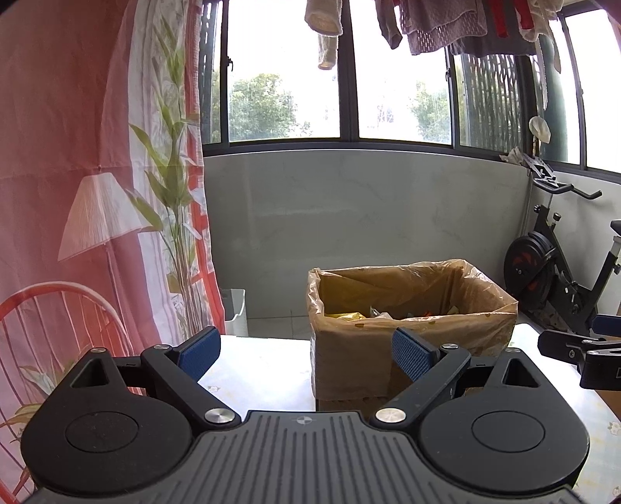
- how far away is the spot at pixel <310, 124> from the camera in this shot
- 158 cm
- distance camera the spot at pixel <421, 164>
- 155 cm
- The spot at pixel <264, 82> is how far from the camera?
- 146 cm
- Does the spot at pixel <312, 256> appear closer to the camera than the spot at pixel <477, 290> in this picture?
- No
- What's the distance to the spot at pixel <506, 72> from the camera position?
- 153 cm
